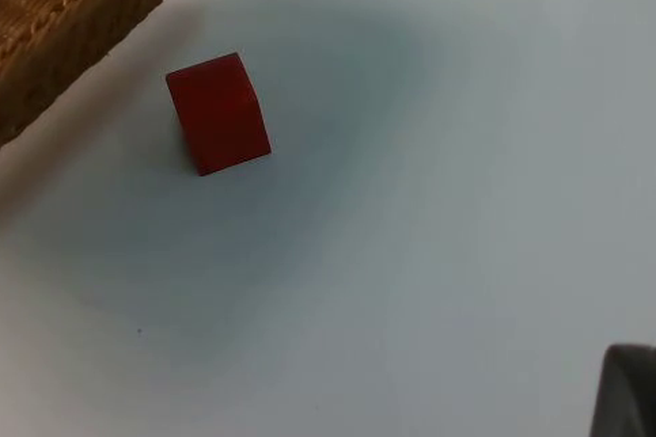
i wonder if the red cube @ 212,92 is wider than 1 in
yes
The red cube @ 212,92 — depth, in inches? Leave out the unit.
19.6
